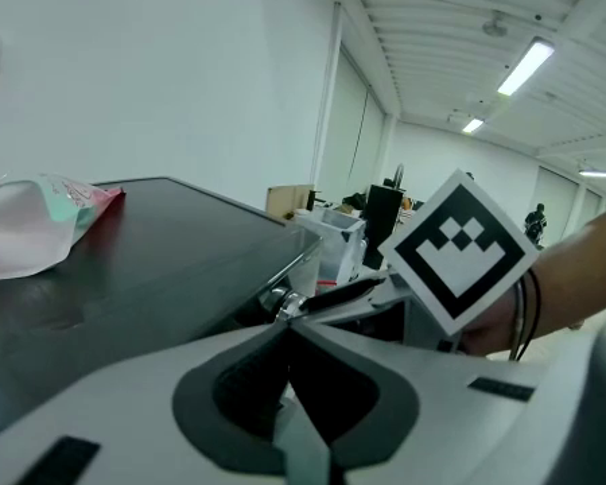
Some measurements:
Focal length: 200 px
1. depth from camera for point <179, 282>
5.5 in
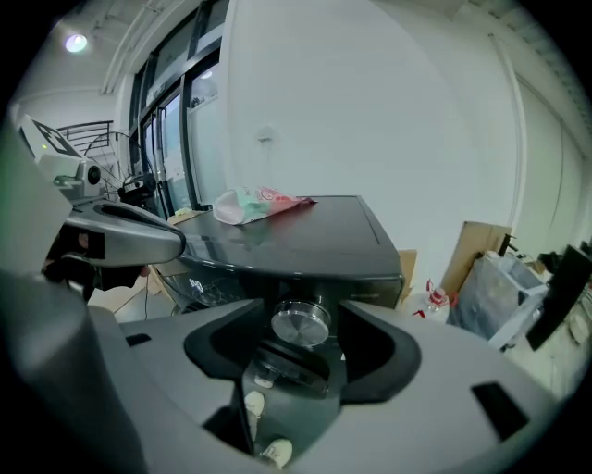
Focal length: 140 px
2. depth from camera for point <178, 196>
65.4 in
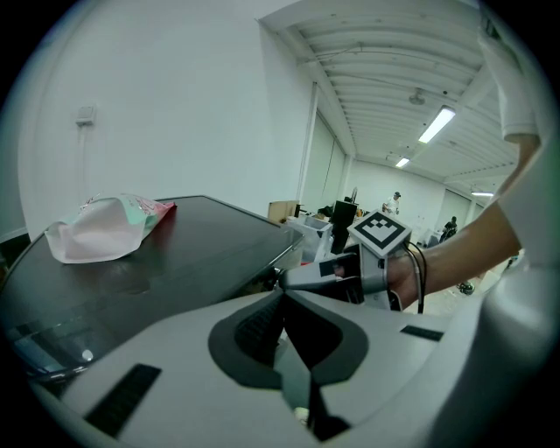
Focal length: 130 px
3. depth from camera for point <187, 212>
11.9 in
